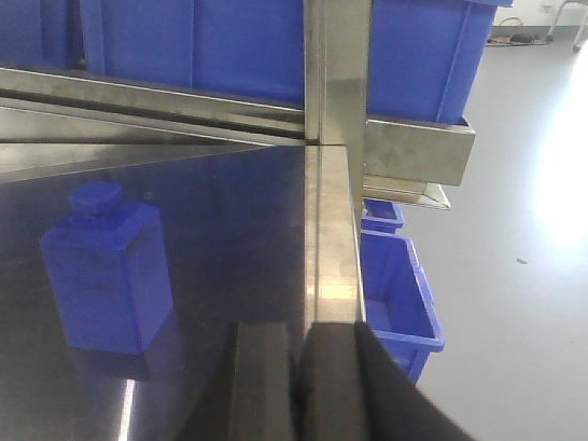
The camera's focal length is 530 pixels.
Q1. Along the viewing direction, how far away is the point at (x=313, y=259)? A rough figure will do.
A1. The depth is 15 in.

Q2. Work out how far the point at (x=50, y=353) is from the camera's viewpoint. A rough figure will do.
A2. I'd estimate 11 in.

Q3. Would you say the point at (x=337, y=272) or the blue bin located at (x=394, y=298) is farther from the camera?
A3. That's the blue bin located at (x=394, y=298).

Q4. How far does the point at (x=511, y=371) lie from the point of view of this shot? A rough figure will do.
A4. The point at (x=511, y=371) sits about 48 in away.

